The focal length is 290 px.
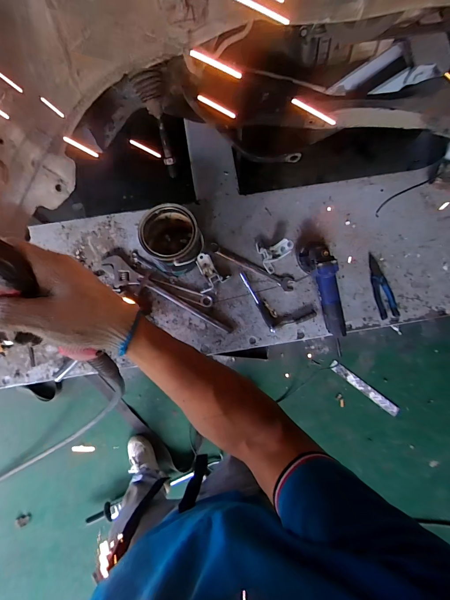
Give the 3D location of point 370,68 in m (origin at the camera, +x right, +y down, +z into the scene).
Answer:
(0.676, -1.074, 1.332)

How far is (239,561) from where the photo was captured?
0.254 m

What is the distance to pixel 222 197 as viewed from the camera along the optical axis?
37.83 inches

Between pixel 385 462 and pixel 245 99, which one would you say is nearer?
pixel 245 99

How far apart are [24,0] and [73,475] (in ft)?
5.089

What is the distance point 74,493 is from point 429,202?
1.856m

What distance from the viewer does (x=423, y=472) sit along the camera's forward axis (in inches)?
51.17

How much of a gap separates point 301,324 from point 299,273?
159 mm

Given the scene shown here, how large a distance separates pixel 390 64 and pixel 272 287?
1.248 m

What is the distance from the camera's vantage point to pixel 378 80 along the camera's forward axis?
4.394 ft

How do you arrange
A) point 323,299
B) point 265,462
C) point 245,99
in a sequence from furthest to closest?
point 323,299 > point 245,99 > point 265,462

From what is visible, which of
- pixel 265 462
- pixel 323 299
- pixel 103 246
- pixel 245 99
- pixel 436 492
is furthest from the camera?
pixel 436 492

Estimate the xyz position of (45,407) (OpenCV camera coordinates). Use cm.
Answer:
(-83.3, 49.8, 133.2)

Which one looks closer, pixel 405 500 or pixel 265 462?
pixel 265 462

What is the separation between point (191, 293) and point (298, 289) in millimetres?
333

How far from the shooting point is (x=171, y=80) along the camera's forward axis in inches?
24.12

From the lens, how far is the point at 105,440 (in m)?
1.263

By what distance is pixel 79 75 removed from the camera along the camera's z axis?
464 mm

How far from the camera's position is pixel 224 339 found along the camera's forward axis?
34.15 inches

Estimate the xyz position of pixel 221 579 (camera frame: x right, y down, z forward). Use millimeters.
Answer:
(-3, 240, 247)

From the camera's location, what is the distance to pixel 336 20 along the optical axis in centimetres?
41.1

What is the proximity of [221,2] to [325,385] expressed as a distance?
134.4cm
